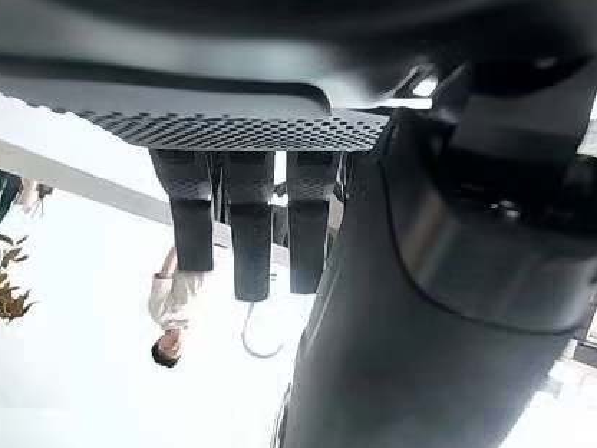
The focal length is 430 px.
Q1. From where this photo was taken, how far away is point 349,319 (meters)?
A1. Its depth is about 0.082 m.

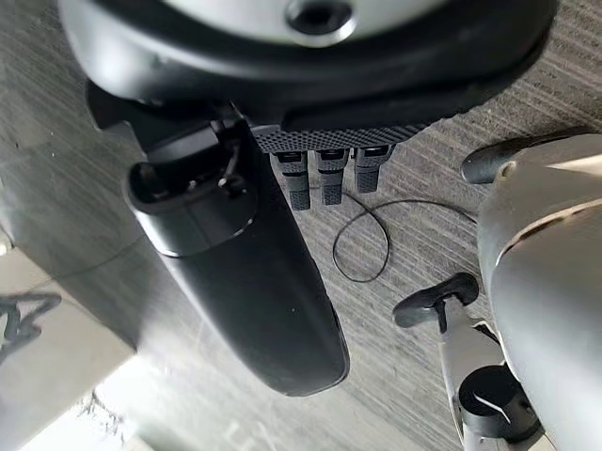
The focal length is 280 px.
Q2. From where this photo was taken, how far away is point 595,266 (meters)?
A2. Its depth is about 0.159 m.

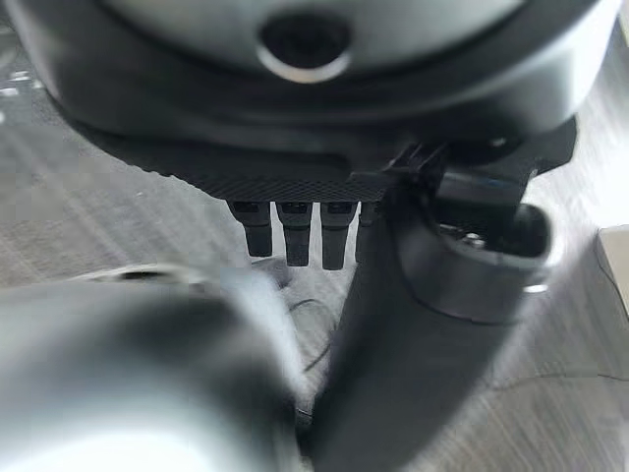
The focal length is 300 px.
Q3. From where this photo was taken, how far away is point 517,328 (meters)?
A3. Its depth is about 0.070 m.

